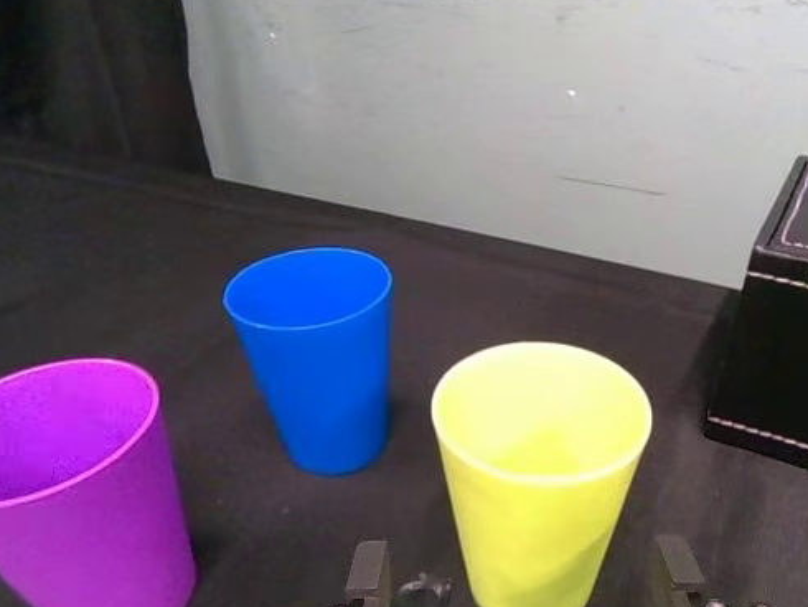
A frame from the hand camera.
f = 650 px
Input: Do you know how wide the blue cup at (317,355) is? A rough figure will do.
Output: about 0.05 metres
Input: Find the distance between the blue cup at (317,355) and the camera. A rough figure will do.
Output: about 0.23 metres
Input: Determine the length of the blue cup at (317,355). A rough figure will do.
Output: about 0.09 metres
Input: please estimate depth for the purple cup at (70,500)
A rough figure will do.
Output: about 0.17 metres
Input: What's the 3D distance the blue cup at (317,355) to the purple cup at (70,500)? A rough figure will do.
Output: about 0.09 metres
